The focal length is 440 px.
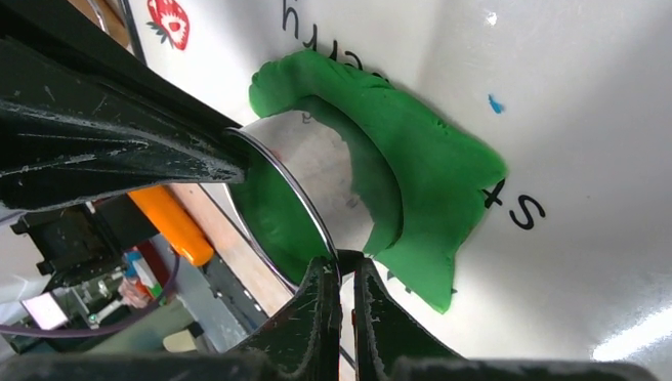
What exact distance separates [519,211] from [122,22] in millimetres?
303

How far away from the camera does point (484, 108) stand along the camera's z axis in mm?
105

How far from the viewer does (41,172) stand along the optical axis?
15.8 cm

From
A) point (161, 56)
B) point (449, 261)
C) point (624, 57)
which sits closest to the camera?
point (624, 57)

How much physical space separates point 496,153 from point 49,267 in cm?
47.1

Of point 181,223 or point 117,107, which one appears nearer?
point 117,107

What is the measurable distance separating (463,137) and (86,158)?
118 millimetres

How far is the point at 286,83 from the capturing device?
0.17 meters

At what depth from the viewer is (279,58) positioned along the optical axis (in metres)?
0.17

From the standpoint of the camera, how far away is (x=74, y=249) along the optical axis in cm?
46.6

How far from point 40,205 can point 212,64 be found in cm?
10.2

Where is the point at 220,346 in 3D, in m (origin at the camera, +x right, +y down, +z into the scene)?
(-0.214, 0.291, 0.829)

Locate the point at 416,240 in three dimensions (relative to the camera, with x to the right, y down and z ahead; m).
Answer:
(0.028, 0.017, 0.151)

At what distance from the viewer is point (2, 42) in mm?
113

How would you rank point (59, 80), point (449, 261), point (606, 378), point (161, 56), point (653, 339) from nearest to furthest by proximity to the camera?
point (606, 378)
point (653, 339)
point (59, 80)
point (449, 261)
point (161, 56)

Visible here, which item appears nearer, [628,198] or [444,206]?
[628,198]

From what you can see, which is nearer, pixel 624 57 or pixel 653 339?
pixel 624 57

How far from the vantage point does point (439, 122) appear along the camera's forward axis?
0.12m

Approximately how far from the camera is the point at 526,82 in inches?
3.67

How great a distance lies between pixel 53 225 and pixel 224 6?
1.272ft

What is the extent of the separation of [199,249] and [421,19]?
39.6 centimetres

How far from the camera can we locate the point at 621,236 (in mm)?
92

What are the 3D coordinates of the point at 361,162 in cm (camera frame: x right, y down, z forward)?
(0.8, -0.9, 14.0)
